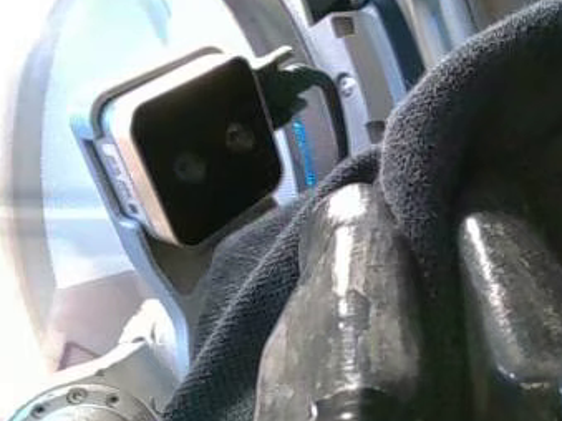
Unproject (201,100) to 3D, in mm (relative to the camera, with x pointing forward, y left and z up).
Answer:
(175, 20, 28)

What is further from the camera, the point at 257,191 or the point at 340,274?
the point at 257,191

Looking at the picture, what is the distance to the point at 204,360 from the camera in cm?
9.8

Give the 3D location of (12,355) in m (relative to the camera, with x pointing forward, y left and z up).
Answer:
(0.475, 0.180, -0.098)

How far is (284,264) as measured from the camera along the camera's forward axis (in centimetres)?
8.9

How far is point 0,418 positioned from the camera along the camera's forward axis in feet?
0.74

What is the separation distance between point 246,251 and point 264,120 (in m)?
0.08

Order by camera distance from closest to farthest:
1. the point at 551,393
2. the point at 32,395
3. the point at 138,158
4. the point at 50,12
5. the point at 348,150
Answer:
the point at 551,393, the point at 138,158, the point at 32,395, the point at 348,150, the point at 50,12

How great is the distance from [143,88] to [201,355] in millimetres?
91

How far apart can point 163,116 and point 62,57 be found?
0.30 meters

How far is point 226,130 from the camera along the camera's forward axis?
18.0 cm

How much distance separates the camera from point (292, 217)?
0.09 meters

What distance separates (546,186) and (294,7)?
24.3 cm

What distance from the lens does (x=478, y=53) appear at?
84mm

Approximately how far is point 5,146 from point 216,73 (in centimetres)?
31.8

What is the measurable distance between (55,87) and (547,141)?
0.40m

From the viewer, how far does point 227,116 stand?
0.591ft

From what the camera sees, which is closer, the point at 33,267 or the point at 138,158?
the point at 138,158

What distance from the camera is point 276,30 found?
0.33 metres

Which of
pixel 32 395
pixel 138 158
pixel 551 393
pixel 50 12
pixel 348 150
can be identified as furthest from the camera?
pixel 50 12

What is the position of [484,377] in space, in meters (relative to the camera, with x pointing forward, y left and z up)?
(0.060, -0.019, -0.015)

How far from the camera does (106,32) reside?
1.365 ft
